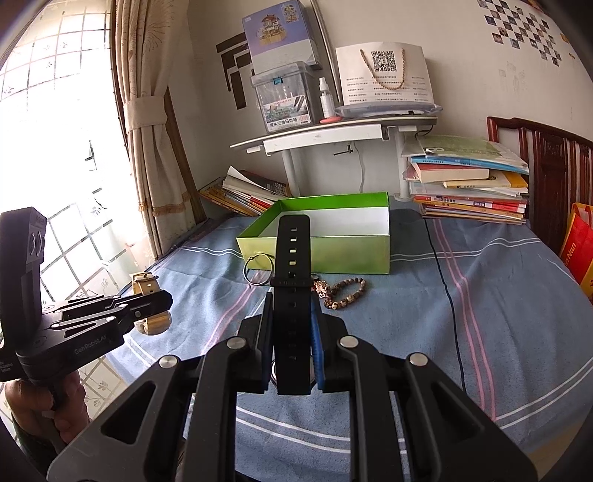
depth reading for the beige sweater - not found
estimated depth of pixel <123, 255> - 60.7 cm
distance from camera to the black watch - 12.3 cm
farther object (pixel <181, 312> | pixel <350, 205>) - pixel <350, 205>
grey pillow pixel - not found
